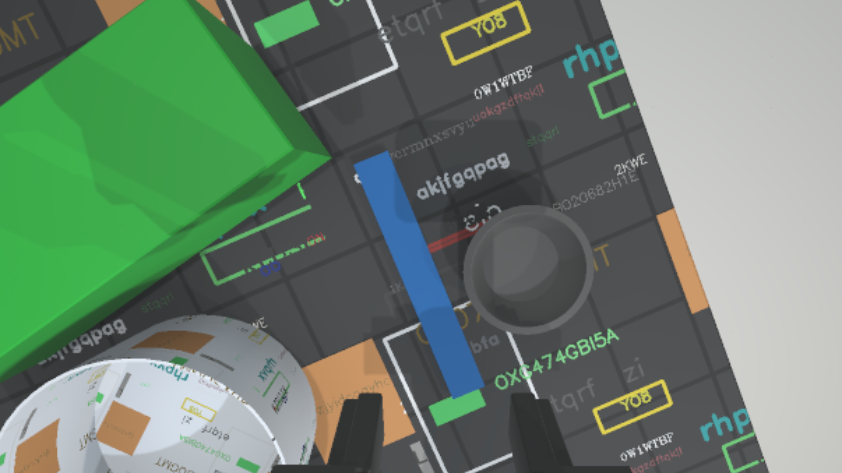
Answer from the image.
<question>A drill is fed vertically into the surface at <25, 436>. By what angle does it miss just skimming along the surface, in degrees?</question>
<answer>1</answer>
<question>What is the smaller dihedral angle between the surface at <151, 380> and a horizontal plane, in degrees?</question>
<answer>0</answer>
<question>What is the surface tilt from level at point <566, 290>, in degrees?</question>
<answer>58</answer>
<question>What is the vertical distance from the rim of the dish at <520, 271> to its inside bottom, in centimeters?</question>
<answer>1.4</answer>
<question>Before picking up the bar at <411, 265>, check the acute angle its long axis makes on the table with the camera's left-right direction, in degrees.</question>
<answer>68</answer>
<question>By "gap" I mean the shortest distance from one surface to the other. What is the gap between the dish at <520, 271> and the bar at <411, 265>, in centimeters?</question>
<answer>1.3</answer>
